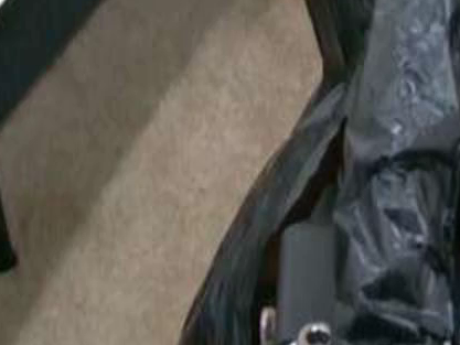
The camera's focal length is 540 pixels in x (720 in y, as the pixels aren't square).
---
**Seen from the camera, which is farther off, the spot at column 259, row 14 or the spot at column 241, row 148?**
spot at column 259, row 14

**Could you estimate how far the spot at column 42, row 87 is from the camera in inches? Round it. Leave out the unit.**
31

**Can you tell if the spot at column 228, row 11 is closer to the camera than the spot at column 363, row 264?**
no

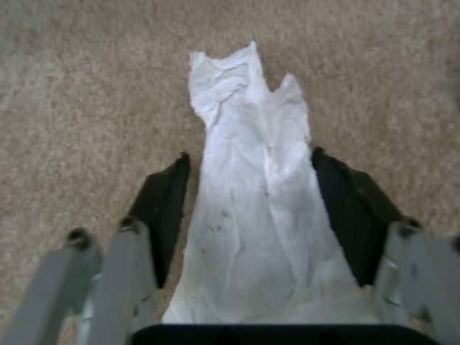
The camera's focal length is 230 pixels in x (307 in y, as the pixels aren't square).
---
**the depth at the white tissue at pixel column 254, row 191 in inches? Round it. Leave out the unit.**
5

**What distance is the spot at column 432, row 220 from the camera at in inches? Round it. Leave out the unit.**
5

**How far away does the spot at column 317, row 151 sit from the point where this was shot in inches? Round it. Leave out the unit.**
5

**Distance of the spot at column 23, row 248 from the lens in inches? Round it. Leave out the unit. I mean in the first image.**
27

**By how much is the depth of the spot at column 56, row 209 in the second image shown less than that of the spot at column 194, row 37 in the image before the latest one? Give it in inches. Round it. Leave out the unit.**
30

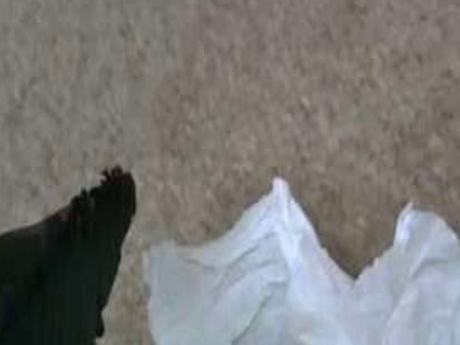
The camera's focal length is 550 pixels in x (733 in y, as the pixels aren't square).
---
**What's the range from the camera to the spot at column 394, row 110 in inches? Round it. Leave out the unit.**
5

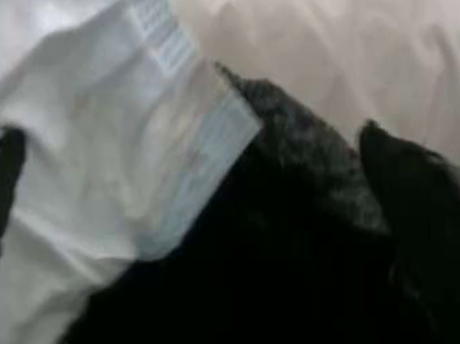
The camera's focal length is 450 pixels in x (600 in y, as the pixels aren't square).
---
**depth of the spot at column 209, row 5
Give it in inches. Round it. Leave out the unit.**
17

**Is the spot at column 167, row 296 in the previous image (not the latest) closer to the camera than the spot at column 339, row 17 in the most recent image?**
yes

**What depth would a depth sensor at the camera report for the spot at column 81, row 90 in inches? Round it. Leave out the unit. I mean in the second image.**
6

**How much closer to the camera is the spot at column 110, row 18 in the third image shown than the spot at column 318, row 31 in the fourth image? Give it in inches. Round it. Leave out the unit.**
10

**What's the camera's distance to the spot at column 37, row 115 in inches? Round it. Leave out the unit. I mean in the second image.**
6

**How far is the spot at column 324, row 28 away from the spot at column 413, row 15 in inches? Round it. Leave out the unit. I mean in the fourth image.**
4

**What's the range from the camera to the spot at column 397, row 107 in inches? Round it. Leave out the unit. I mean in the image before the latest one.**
5

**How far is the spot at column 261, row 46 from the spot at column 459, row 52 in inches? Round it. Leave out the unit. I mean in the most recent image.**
8

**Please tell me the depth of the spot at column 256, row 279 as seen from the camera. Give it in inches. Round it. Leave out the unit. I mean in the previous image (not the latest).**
5

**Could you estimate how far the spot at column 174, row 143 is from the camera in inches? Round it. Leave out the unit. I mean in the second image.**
6

